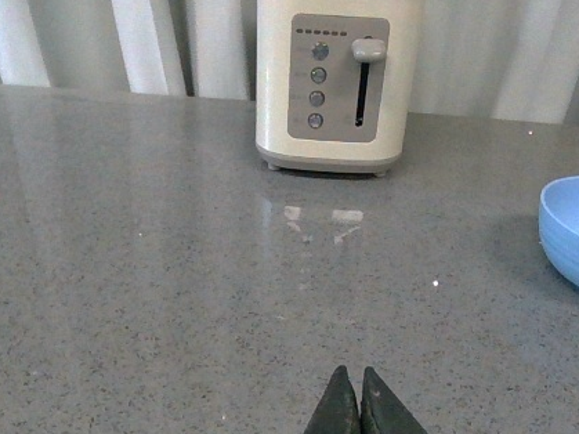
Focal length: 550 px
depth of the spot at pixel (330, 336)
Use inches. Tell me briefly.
Around 13.5 inches.

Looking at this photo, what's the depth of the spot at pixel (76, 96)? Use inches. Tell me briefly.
32.2 inches.

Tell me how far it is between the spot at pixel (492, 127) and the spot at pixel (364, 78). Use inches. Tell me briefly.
Around 12.8 inches.

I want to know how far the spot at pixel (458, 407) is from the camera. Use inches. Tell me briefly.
The depth is 11.5 inches.

